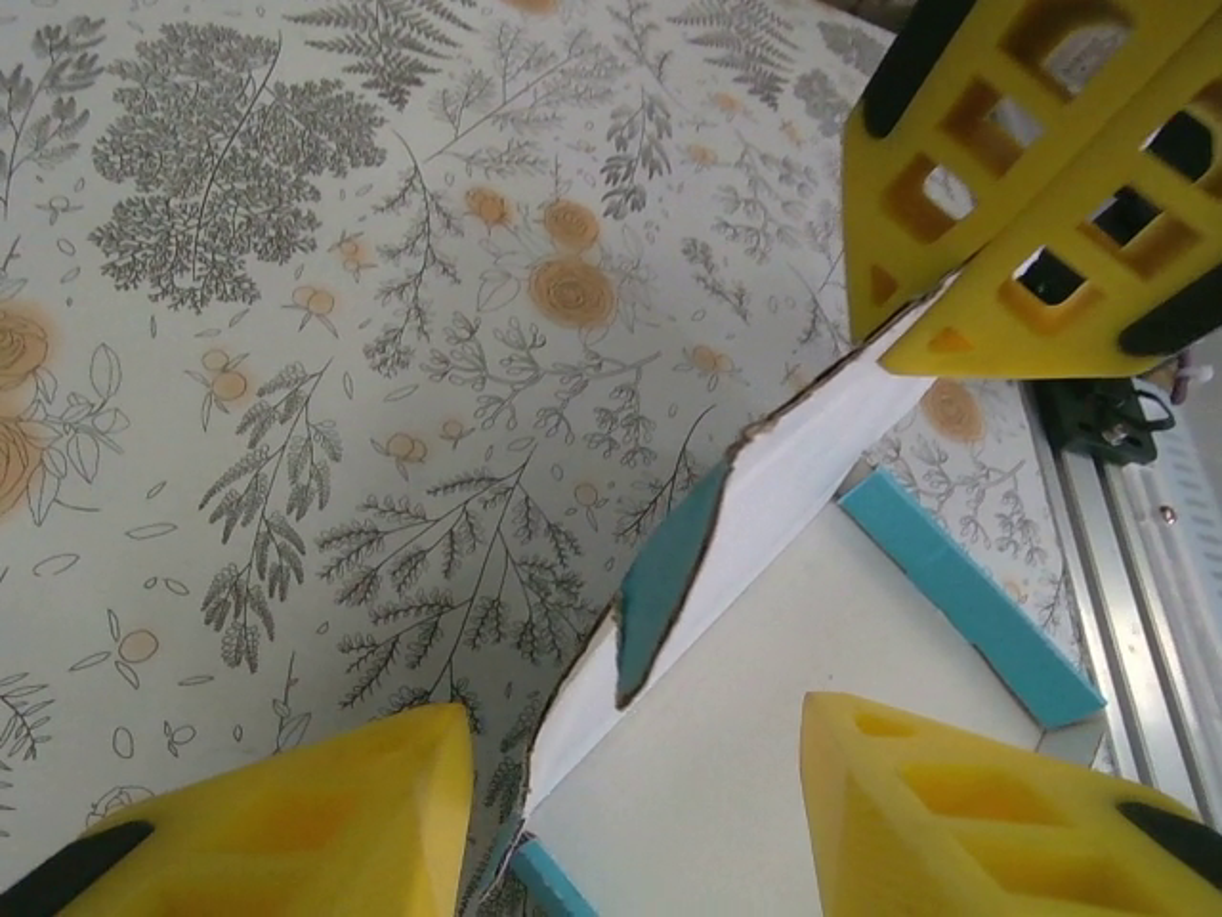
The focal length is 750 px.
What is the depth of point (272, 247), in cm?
28.3
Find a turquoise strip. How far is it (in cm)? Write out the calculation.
Pixel: (1058, 696)
Endpoints: (860, 483), (1080, 719)
Size in the image = √((1080 − 860)² + (719 − 483)²) = 323 px
Actual size ≈ 12.6 cm
Distance from the camera = focal length × actual size / size in the image = 750 × 12.6 / 323 = 29.3 cm
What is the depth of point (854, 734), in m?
0.078
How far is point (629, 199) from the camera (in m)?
0.367
